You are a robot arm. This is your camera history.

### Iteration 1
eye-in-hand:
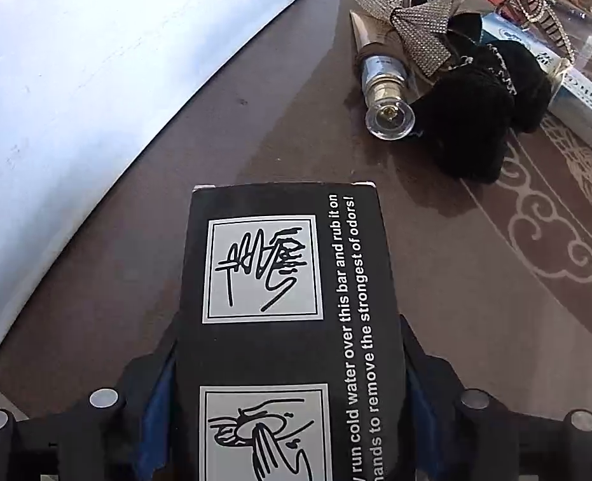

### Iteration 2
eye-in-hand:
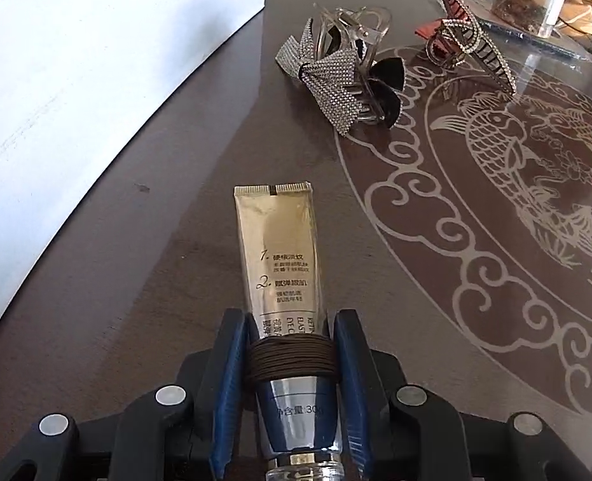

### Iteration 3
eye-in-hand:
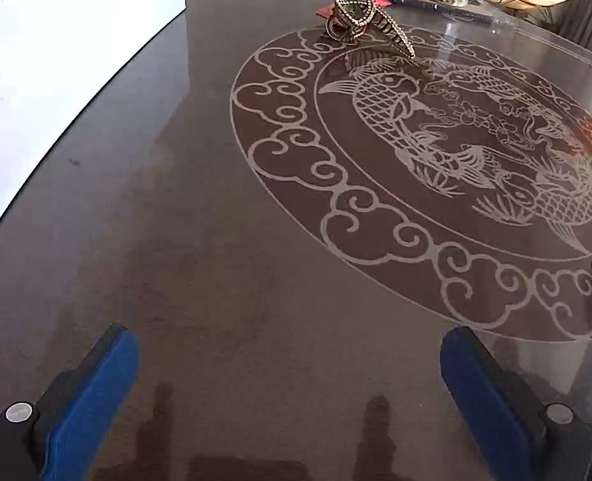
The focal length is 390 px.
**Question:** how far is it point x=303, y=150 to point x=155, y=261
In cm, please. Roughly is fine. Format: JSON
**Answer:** {"answer_cm": 10}

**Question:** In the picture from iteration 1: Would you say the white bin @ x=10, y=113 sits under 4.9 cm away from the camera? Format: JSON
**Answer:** {"answer": false}

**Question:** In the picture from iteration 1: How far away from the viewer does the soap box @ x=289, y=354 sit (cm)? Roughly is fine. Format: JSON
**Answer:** {"answer_cm": 9}

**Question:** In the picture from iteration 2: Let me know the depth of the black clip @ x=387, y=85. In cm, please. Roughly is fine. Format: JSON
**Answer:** {"answer_cm": 19}

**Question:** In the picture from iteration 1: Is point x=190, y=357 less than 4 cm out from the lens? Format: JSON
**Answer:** {"answer": false}

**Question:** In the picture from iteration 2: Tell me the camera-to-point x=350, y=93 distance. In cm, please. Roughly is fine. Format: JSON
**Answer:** {"answer_cm": 19}

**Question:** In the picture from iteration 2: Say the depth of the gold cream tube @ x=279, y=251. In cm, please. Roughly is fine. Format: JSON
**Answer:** {"answer_cm": 13}

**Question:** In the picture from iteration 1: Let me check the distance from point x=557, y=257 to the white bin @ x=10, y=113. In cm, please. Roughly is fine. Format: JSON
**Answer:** {"answer_cm": 22}

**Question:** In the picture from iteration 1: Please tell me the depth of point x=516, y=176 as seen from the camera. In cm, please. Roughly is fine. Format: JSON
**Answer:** {"answer_cm": 17}

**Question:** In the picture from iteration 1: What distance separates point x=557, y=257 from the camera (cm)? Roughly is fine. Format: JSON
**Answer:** {"answer_cm": 15}

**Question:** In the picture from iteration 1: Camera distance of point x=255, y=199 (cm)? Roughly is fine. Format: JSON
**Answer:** {"answer_cm": 11}

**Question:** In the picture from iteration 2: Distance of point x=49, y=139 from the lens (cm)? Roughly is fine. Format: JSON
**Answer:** {"answer_cm": 12}

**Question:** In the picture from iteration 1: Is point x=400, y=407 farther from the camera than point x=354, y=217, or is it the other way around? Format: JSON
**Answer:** {"answer": "point x=354, y=217"}

